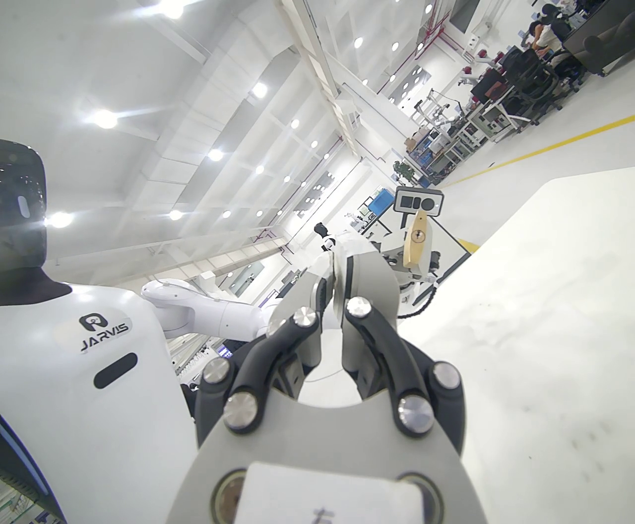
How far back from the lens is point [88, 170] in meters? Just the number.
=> 2.68
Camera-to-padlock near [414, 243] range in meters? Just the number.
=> 0.21
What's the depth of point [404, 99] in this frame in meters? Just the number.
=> 6.66
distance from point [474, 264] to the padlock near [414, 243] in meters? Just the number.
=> 0.51
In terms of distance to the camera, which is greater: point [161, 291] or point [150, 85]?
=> point [150, 85]
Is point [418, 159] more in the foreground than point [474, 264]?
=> nope
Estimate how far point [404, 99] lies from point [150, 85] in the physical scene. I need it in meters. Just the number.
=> 6.44
